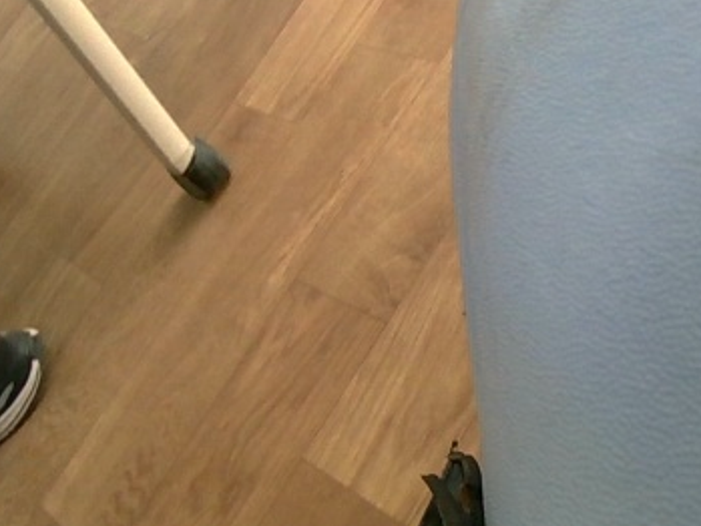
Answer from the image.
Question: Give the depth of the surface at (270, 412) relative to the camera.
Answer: 67.1 centimetres

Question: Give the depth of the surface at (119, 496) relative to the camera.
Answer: 71.1 centimetres

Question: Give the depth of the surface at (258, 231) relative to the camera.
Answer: 78.1 centimetres

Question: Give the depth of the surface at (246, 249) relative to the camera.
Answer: 77.9 centimetres

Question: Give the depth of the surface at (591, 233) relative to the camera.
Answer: 6.6 centimetres

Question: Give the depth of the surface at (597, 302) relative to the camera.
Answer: 6.5 centimetres

